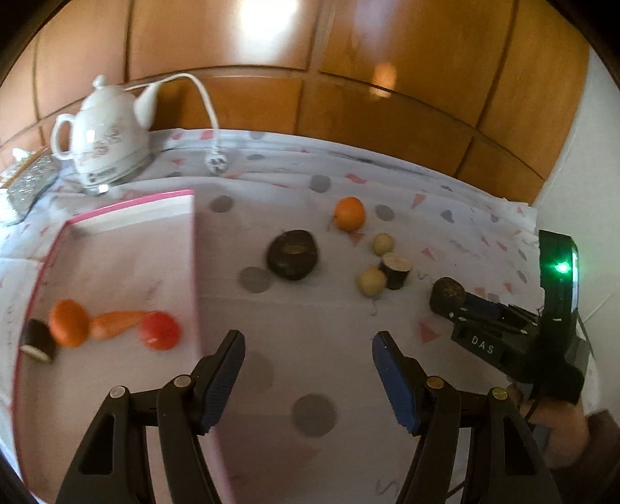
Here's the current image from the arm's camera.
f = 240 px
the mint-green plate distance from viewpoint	Mint-green plate not visible.
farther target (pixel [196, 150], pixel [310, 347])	Pixel [196, 150].
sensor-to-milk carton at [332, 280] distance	Can't see any milk carton.
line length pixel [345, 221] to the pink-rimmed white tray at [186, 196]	0.180m.
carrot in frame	Y.
